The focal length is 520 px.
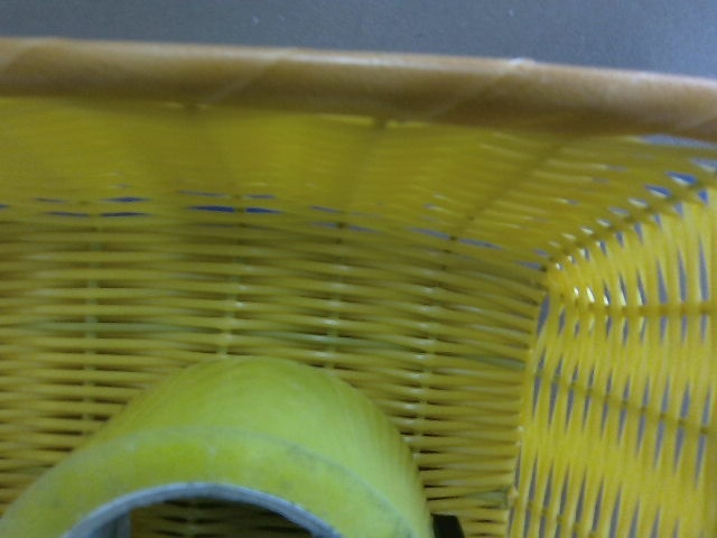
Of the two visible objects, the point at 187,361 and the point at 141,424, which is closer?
the point at 141,424

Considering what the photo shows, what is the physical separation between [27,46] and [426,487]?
0.511ft

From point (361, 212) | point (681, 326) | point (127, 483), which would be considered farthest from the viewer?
point (361, 212)

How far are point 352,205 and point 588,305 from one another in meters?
0.074

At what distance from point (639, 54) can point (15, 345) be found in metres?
0.216

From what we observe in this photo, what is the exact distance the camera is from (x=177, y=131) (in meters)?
0.111

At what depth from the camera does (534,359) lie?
0.163 metres

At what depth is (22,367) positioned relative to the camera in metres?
0.158

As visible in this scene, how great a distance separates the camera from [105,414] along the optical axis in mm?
159

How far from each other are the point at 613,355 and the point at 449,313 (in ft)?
0.154

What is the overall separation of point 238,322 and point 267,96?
8.0 cm

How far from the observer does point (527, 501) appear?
0.164 meters

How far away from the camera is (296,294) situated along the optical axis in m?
0.160

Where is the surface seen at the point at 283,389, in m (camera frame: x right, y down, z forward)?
(-0.018, 0.029, 0.124)

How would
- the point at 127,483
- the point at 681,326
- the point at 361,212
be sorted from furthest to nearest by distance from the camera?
1. the point at 361,212
2. the point at 681,326
3. the point at 127,483

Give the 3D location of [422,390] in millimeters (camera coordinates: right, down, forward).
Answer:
(20, 39, 163)

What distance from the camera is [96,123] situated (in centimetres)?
10.8

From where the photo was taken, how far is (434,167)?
0.125 meters

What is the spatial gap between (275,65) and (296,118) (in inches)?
0.47

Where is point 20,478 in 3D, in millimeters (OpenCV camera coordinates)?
(-106, 66, 161)

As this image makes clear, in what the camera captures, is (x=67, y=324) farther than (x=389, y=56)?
Yes

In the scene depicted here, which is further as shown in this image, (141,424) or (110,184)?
(110,184)

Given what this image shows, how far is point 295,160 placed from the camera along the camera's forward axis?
126 millimetres
